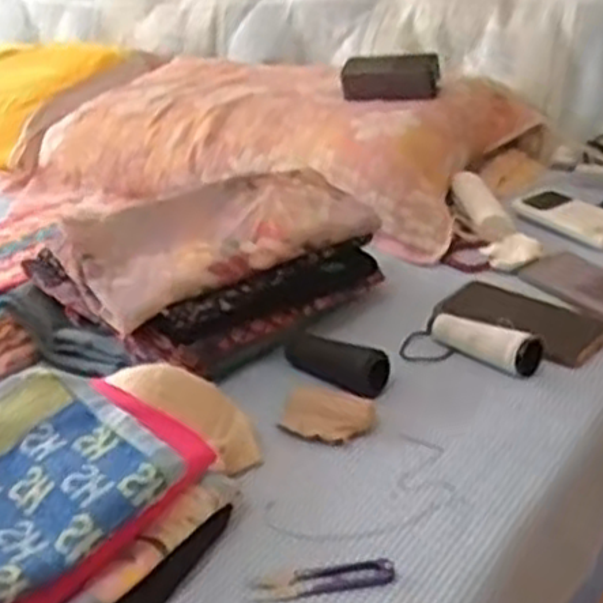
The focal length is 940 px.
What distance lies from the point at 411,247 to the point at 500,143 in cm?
34.2

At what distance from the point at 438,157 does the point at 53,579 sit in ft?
2.727

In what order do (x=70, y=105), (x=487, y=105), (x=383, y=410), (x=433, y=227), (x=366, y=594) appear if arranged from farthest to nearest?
(x=70, y=105)
(x=487, y=105)
(x=433, y=227)
(x=383, y=410)
(x=366, y=594)

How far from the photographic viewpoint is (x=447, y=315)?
930 millimetres

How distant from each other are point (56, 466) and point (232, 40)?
1.189 meters

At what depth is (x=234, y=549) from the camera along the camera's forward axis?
2.296ft

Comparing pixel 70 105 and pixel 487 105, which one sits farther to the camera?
pixel 70 105

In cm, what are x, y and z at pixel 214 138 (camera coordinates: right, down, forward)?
(-11.8, -22.2, 127.1)

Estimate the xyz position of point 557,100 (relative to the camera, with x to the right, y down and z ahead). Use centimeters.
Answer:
(36.2, -28.6, 134.4)

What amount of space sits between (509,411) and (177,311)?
30.9cm

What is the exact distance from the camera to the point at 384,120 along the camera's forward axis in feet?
3.912

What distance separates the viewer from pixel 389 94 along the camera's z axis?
1262mm

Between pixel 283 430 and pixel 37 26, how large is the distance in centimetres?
141.0

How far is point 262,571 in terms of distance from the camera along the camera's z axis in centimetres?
67.7

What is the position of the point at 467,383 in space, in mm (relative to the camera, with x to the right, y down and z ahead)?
(152, 74, 875)

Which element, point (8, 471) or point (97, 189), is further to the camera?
point (97, 189)

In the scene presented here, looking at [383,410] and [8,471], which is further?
[383,410]

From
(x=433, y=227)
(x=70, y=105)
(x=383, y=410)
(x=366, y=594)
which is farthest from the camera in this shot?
(x=70, y=105)

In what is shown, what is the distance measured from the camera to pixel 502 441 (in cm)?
80.7

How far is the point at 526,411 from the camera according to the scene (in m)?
0.842

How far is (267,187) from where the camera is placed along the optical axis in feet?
3.316

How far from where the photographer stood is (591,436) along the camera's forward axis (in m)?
0.857

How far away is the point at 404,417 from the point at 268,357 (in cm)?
17.3
